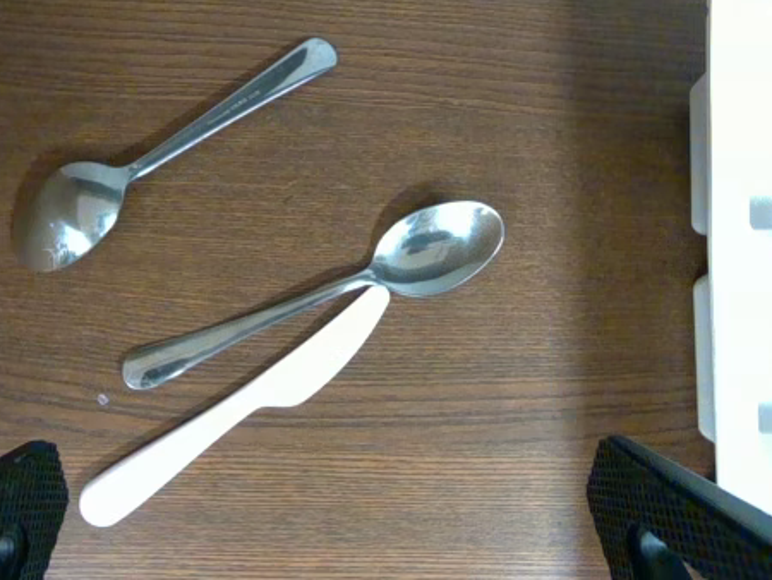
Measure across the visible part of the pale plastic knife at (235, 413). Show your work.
Physical span ~ 17.2 cm
Opposite edges: (84, 519), (382, 313)
Span in pixels = sqrt((382 - 84)**2 + (519 - 313)**2) = 362 px
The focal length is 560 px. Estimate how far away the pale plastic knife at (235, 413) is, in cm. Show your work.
Depth = focal length * physical span / span in pixels = 560 * 17.2 / 362 = 26.6 cm
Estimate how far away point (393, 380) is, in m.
0.275
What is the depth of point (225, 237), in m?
0.279
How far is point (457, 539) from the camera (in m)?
0.268
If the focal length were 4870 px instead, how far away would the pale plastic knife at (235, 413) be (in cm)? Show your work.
Depth = focal length * physical span / span in pixels = 4870 * 17.2 / 362 = 231.4 cm
